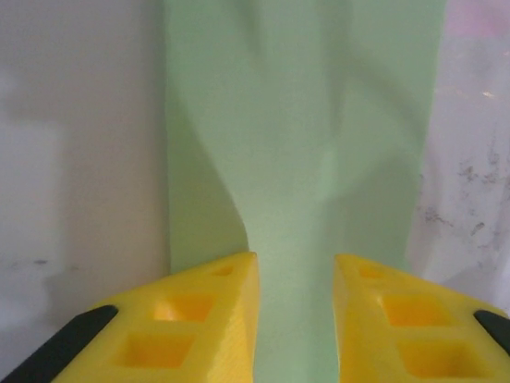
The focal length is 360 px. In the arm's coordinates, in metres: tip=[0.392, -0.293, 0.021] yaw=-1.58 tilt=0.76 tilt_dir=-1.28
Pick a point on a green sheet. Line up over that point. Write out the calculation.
Green sheet: pixel (303, 41)
Where the gripper would land: (277, 259)
Gap right in the image ≈ 0.008 m
Gap up in the image ≈ 0.058 m
Image right, in the arm's axes = (cos(yaw), sin(yaw)) = (cos(-1.58), sin(-1.58)) = (-0.009, -1.000)
Image up, in the arm's axes = (-sin(yaw), cos(yaw)) = (1.000, -0.009)
Move = gap right * image right + gap up * image up = 0.008 * (-0.009, -1.000) + 0.058 * (1.000, -0.009) = (0.058, -0.009) m
New position = tip + move = (0.392, -0.293) + (0.058, -0.009) = (0.450, -0.302) m
Distance to move = sqrt(0.058^2 + (-0.009)^2) = 0.059 m
Lined up already (within 0.02 m)? 0.059 >= 0.02, so no
